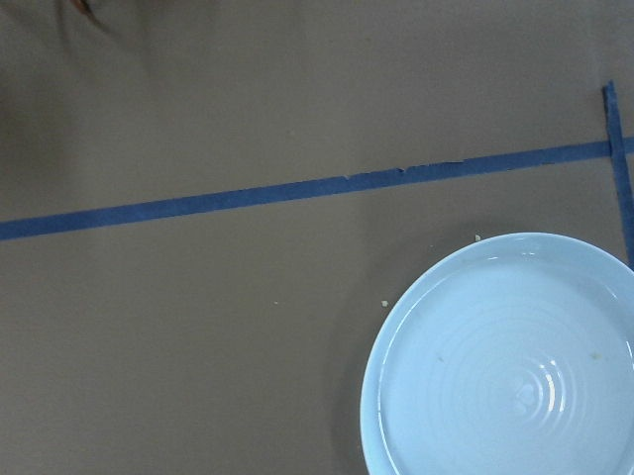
> How far off is the spot at pixel (388, 106) from whoever took this picture?
26.5 centimetres.
> Please estimate how far the spot at pixel (315, 35) lies from the spot at pixel (621, 407).
27.5 centimetres.
> Tell me the distance between the spot at pixel (173, 387) and the spot at pixel (560, 127).
26.9 centimetres.
> At what distance from the camera does the spot at pixel (173, 387) appear?
25.0 centimetres.
> Can you tell if the spot at pixel (315, 35) is more than 60 centimetres away from the camera?
No.
> Say the depth of the spot at pixel (512, 68).
27.2 centimetres.
> depth from camera for the spot at pixel (621, 407)
26.1 centimetres.
